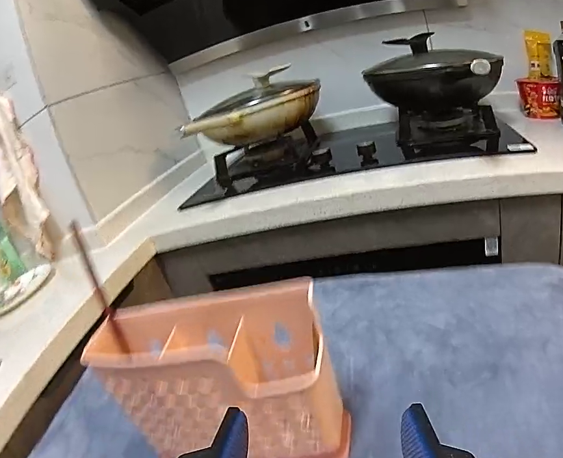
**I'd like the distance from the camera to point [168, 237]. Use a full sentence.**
The estimated depth of point [168, 237] from the camera is 81.2 centimeters.

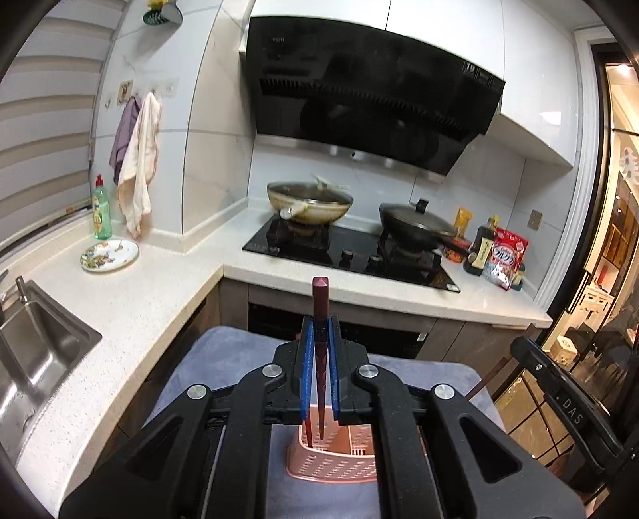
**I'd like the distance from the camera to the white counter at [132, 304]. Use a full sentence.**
The estimated depth of the white counter at [132, 304] from the camera is 41.8 centimeters.

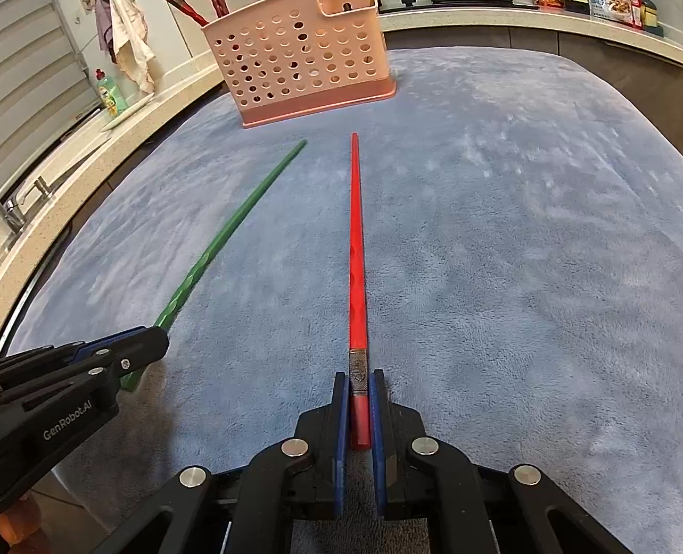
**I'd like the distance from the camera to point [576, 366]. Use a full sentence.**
The estimated depth of point [576, 366] from the camera is 10.2 centimeters.

